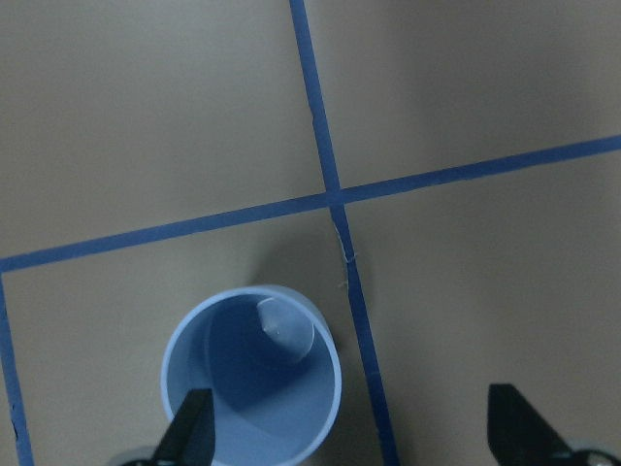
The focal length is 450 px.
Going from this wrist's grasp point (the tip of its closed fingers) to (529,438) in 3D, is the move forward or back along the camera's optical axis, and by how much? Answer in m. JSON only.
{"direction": "back", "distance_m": 0.043}

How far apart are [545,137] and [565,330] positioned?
0.422 ft

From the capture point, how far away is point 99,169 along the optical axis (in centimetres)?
31.0

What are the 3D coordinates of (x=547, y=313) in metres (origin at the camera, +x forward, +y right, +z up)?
(0.297, 0.155, -0.052)

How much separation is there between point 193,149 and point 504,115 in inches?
8.32

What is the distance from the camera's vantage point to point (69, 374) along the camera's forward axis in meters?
0.306

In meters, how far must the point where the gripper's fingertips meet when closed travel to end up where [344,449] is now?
0.162

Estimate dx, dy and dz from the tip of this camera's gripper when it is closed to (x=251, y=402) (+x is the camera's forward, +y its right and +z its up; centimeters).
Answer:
(11.1, -4.9, -4.4)

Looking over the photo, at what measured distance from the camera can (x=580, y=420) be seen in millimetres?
293

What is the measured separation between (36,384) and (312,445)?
0.206 metres

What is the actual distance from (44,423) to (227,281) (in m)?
0.159

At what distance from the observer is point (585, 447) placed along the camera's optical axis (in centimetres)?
29.1

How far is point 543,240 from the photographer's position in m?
0.298

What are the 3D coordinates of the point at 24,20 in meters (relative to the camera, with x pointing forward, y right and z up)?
(0.314, -0.203, 0.150)

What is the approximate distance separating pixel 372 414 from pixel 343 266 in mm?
99

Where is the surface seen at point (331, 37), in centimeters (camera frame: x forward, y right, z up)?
(30.7, 1.2, 13.5)

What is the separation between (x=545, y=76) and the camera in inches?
11.90

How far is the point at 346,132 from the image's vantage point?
1.002ft

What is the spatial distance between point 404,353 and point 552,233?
12.7cm

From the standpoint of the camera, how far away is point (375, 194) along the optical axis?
304 mm

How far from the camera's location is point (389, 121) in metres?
0.305

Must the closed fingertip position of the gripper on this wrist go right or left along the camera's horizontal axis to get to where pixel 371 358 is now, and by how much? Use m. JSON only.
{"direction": "right", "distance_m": 0.026}
